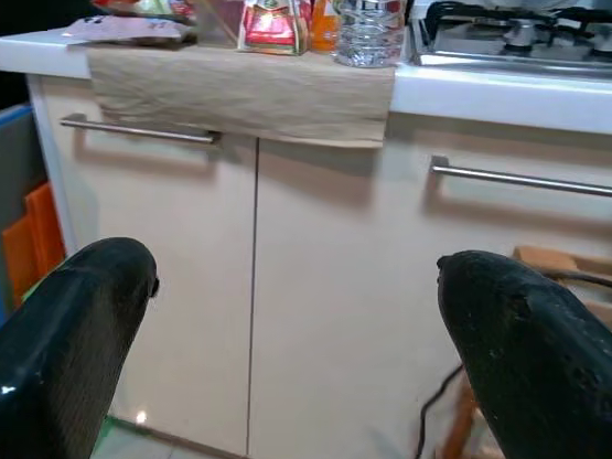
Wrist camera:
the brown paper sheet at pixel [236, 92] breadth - 9 cm
